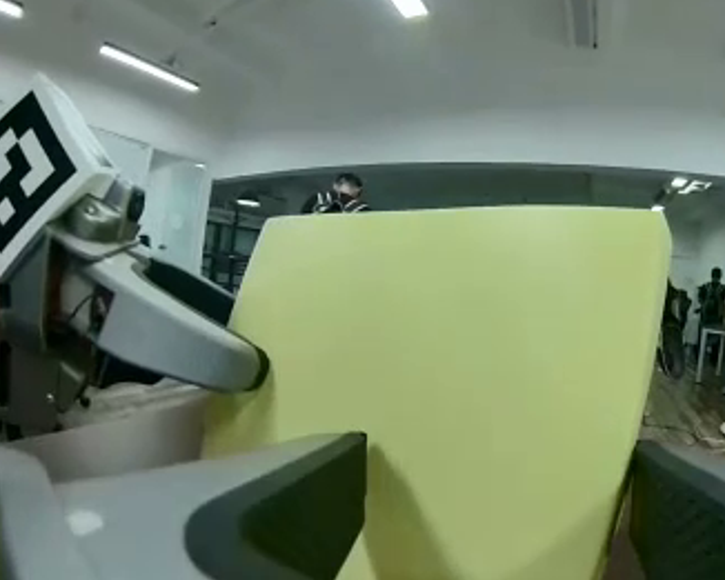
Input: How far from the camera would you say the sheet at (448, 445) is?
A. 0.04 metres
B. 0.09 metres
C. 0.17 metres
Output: B
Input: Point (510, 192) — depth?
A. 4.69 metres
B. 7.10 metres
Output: A
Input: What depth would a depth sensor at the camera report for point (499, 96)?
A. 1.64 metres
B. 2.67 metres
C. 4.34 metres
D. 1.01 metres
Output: B
